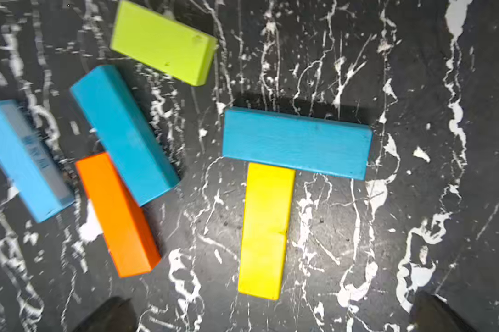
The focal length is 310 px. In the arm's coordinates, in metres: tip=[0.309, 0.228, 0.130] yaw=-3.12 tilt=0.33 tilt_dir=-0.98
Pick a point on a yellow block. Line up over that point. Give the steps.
Yellow block: at (267, 197)
Where the gripper would land: (308, 182)
Gap right in the image: about -0.025 m
Gap up in the image: about -0.006 m
Image right, in the arm's axes = (cos(yaw), sin(yaw)) = (cos(-3.12), sin(-3.12)) = (-1.000, -0.022)
Image up, in the arm's axes = (-sin(yaw), cos(yaw)) = (0.022, -1.000)
Move = gap right * image right + gap up * image up = -0.025 * (-1.000, -0.022) + (-0.006) * (0.022, -1.000) = (0.025, 0.007) m
Goal = tip + move = (0.309, 0.228) + (0.025, 0.007) = (0.334, 0.235) m
Distance to move = sqrt(0.025^2 + 0.007^2) = 0.026 m
Lined up before moving (within 0.02 m)? 0.026 >= 0.02, so no
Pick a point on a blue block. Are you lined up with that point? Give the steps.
Blue block: at (1, 124)
Where the gripper would land: (308, 182)
Gap right in the image: about -0.222 m
Gap up in the image: about 0.032 m
Image right, in the arm's axes = (cos(yaw), sin(yaw)) = (cos(-3.12), sin(-3.12)) = (-1.000, -0.022)
Image up, in the arm's axes = (-sin(yaw), cos(yaw)) = (0.022, -1.000)
Move = gap right * image right + gap up * image up = -0.222 * (-1.000, -0.022) + 0.032 * (0.022, -1.000) = (0.223, -0.027) m
Goal = tip + move = (0.309, 0.228) + (0.223, -0.027) = (0.532, 0.201) m
Distance to move = sqrt(0.223^2 + (-0.027)^2) = 0.225 m
Lined up (within 0.02 m)? 0.225 >= 0.02, so no
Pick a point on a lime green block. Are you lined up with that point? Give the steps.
Lime green block: at (160, 42)
Where the gripper would land: (308, 182)
Gap right in the image: about -0.092 m
Gap up in the image: about 0.084 m
Image right, in the arm's axes = (cos(yaw), sin(yaw)) = (cos(-3.12), sin(-3.12)) = (-1.000, -0.022)
Image up, in the arm's axes = (-sin(yaw), cos(yaw)) = (0.022, -1.000)
Move = gap right * image right + gap up * image up = -0.092 * (-1.000, -0.022) + 0.084 * (0.022, -1.000) = (0.094, -0.082) m
Goal = tip + move = (0.309, 0.228) + (0.094, -0.082) = (0.403, 0.146) m
Distance to move = sqrt(0.094^2 + (-0.082)^2) = 0.125 m
Lined up (within 0.02 m)? 0.125 >= 0.02, so no
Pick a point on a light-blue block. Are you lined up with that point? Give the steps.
Light-blue block: at (102, 94)
Where the gripper would land: (308, 182)
Gap right in the image: about -0.137 m
Gap up in the image: about 0.054 m
Image right, in the arm's axes = (cos(yaw), sin(yaw)) = (cos(-3.12), sin(-3.12)) = (-1.000, -0.022)
Image up, in the arm's axes = (-sin(yaw), cos(yaw)) = (0.022, -1.000)
Move = gap right * image right + gap up * image up = -0.137 * (-1.000, -0.022) + 0.054 * (0.022, -1.000) = (0.138, -0.051) m
Goal = tip + move = (0.309, 0.228) + (0.138, -0.051) = (0.447, 0.177) m
Distance to move = sqrt(0.138^2 + (-0.051)^2) = 0.147 m
Lined up (within 0.02 m)? 0.147 >= 0.02, so no
